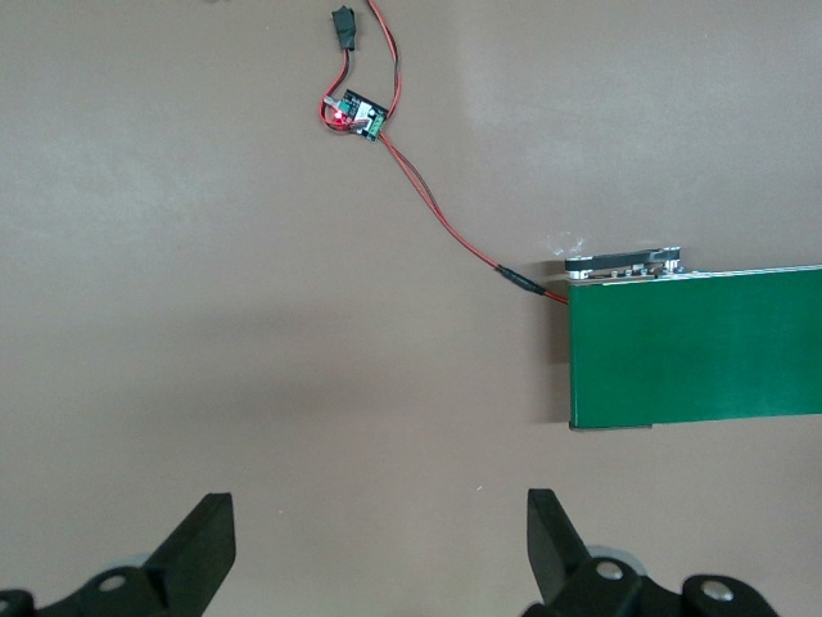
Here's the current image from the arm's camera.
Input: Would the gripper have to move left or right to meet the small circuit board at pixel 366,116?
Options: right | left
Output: left
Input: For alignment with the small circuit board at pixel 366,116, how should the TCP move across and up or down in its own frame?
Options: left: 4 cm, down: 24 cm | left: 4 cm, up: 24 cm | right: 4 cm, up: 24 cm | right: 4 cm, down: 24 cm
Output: left: 4 cm, up: 24 cm
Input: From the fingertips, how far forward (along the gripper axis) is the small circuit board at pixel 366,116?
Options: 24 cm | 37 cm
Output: 37 cm
